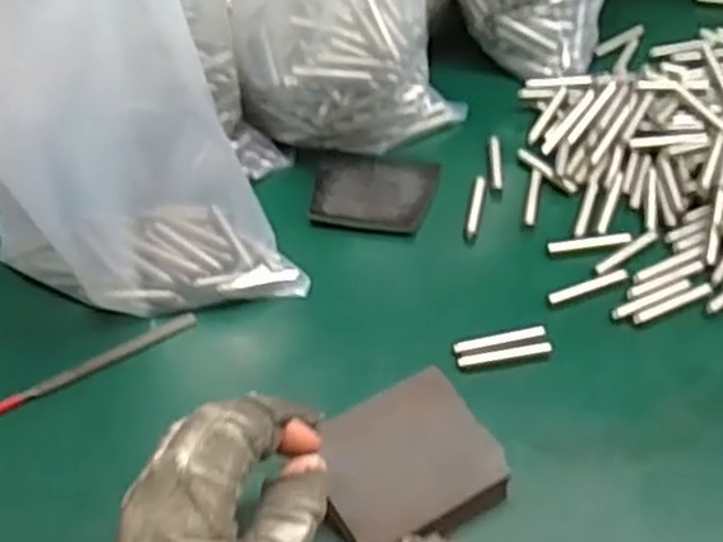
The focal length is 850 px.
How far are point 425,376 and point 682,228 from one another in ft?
0.634

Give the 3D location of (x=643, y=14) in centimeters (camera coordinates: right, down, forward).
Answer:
(22.5, -20.4, 68.9)

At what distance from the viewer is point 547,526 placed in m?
0.380

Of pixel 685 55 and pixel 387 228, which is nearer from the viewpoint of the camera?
pixel 387 228

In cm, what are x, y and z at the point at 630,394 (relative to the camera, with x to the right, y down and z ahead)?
(13.5, 6.2, 42.5)

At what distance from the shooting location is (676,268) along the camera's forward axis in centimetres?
47.7

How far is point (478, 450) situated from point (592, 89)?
0.295m

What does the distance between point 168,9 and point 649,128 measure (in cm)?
30.7

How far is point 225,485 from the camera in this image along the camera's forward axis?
0.283 metres

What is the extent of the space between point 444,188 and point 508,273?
80mm

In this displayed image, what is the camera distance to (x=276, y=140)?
1.869 feet

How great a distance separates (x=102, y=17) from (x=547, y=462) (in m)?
0.293

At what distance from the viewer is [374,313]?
479 millimetres

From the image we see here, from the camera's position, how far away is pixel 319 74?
501 mm

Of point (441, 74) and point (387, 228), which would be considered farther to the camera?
point (441, 74)

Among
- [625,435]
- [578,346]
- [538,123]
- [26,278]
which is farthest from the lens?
[538,123]

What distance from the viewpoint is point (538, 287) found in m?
0.478

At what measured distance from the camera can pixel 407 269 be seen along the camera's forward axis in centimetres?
50.0

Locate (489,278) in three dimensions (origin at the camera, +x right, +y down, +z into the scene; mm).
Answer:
(73, 5, 487)

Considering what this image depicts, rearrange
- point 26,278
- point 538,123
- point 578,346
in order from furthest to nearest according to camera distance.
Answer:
point 538,123 → point 26,278 → point 578,346

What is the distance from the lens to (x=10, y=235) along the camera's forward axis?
0.494 m

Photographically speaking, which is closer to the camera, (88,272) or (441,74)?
(88,272)

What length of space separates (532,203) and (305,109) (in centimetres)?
15.2
